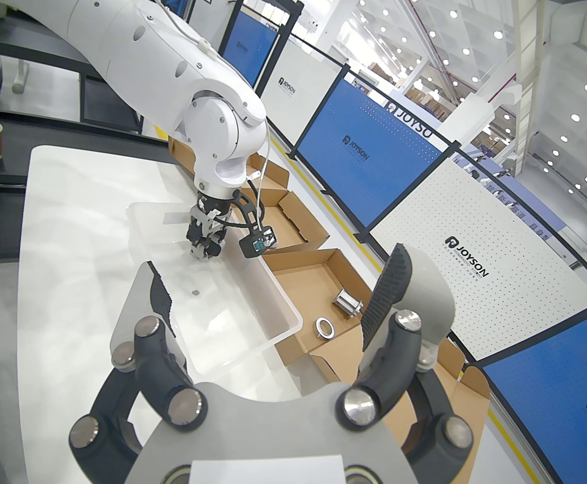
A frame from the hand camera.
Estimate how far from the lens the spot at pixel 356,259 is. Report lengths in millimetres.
I'd estimate 838 mm.
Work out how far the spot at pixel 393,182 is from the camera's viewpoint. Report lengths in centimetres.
Estimated at 95.2 cm.
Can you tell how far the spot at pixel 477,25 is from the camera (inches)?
Roughly 116.4 in from the viewpoint.
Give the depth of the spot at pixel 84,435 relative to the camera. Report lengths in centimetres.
Approximately 5.5 cm.
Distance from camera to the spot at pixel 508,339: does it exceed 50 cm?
yes
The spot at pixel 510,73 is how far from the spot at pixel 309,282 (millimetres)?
Somewhere around 3808 mm.
